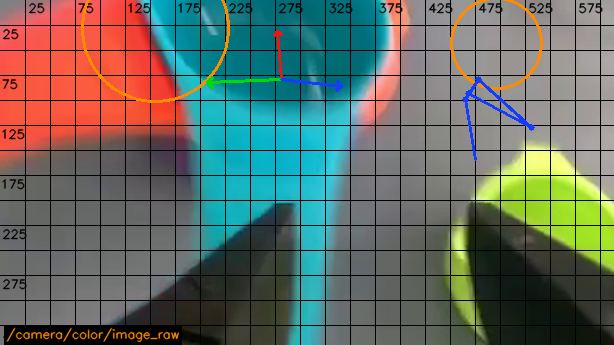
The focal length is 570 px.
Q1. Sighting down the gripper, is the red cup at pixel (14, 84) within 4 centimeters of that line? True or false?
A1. false

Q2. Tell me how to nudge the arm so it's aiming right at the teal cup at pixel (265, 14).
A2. The move is 3.6 centimeters left and 2.8 centimeters up.

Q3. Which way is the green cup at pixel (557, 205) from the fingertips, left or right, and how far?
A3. My estimate is 6.8 centimeters right.

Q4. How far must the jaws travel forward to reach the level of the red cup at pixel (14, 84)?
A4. That'd be 4.4 centimeters.

